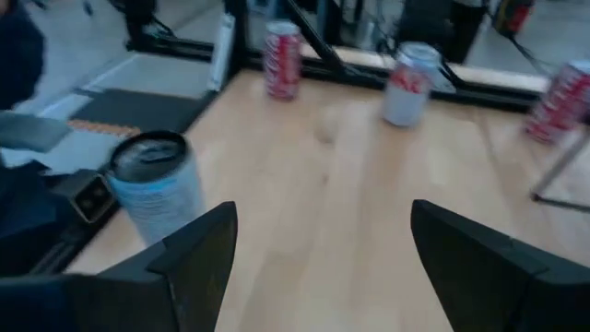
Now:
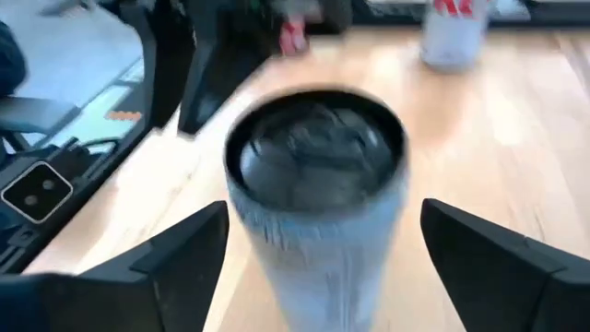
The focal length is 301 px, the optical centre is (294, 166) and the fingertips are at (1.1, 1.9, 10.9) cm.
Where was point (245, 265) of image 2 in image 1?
[257, 272]
